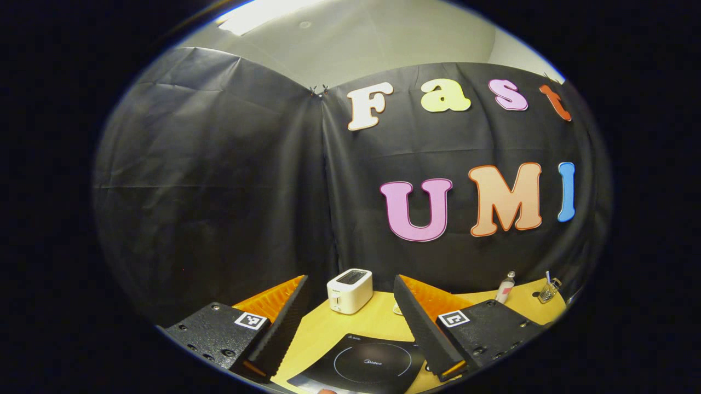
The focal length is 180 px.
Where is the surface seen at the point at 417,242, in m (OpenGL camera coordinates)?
(0.292, -0.213, -0.698)

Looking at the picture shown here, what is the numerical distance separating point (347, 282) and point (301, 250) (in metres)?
0.26

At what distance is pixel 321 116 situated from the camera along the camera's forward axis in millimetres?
995

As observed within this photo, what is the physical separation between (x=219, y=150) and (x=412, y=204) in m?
0.79

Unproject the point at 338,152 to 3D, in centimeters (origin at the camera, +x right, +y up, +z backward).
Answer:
(-6.1, 28.4, -91.0)

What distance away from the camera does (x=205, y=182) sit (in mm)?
418

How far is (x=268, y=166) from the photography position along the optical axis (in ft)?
2.11

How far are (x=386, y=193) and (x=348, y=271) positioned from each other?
0.43 meters

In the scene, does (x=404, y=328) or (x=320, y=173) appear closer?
(x=404, y=328)

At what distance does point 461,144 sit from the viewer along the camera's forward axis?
22.48 inches

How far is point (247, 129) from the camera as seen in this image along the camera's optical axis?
55.9 cm

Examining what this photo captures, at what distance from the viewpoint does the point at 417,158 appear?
0.68 meters

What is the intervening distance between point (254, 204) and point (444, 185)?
2.400 feet

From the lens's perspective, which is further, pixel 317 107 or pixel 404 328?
pixel 317 107

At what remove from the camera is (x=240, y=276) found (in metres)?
0.47

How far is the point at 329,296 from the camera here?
0.57 metres

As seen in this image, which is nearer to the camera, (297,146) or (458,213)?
(458,213)
